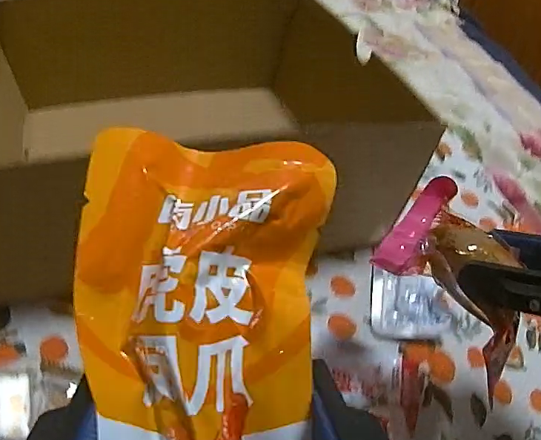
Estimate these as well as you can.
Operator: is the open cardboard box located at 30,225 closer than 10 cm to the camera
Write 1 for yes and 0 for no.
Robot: 0
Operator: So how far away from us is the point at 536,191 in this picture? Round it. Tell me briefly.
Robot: Around 52 cm.
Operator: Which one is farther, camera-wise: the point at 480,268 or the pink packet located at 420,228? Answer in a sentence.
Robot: The pink packet located at 420,228 is deeper.
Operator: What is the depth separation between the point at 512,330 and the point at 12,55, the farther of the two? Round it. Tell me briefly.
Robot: About 16 cm.
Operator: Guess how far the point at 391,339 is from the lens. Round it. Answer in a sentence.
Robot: I'd estimate 31 cm.
